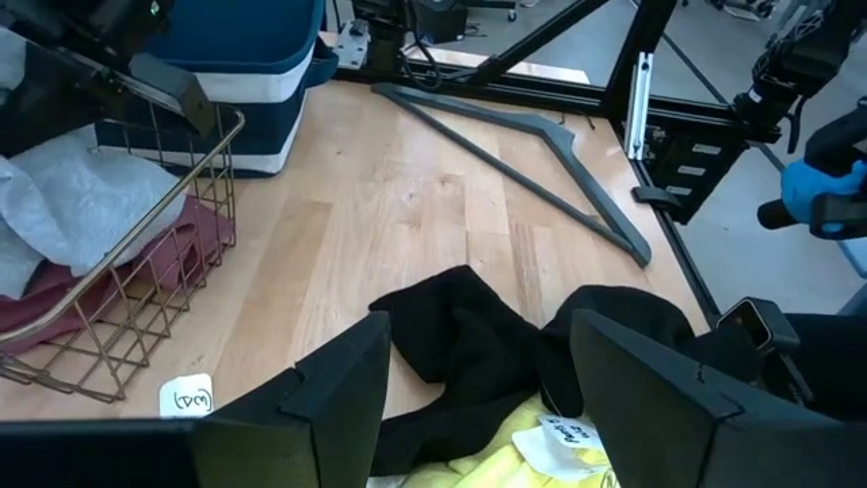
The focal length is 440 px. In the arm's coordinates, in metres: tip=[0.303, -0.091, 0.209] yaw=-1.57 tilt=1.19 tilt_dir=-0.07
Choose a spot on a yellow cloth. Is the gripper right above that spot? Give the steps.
Yellow cloth: pixel (495, 468)
Going straight down, the gripper lands: below the picture
Offset right in the picture ≈ 0.045 m
Offset up in the picture ≈ 0.024 m
Picture right, in the arm's axes = (cos(yaw), sin(yaw)) = (cos(-1.57), sin(-1.57)) = (0.001, -1.000)
Picture up, in the arm's axes = (-sin(yaw), cos(yaw)) = (1.000, 0.001)
Move = offset right × picture right + offset up × picture up = 0.045 × (0.001, -1.000) + 0.024 × (1.000, 0.001) = (0.024, -0.045) m
Goal = tip + move = (0.303, -0.091) + (0.024, -0.045) = (0.327, -0.136) m
Length of the move = √(0.024² + (-0.045)²) = 0.051 m
Lined up (within 0.02 m)? 0.051 ≥ 0.02, so no
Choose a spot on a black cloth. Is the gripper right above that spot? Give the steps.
Black cloth: pixel (465, 340)
Going straight down, the gripper lands: below the picture
Offset right in the picture ≈ 0.033 m
Offset up in the picture ≈ 0.107 m
Picture right, in the arm's axes = (cos(yaw), sin(yaw)) = (cos(-1.57), sin(-1.57)) = (0.001, -1.000)
Picture up, in the arm's axes = (-sin(yaw), cos(yaw)) = (1.000, 0.001)
Move = offset right × picture right + offset up × picture up = 0.033 × (0.001, -1.000) + 0.107 × (1.000, 0.001) = (0.107, -0.033) m
Goal = tip + move = (0.303, -0.091) + (0.107, -0.033) = (0.410, -0.124) m
Length of the move = √(0.107² + (-0.033)²) = 0.112 m
Lined up (within 0.02 m)? 0.112 ≥ 0.02, so no
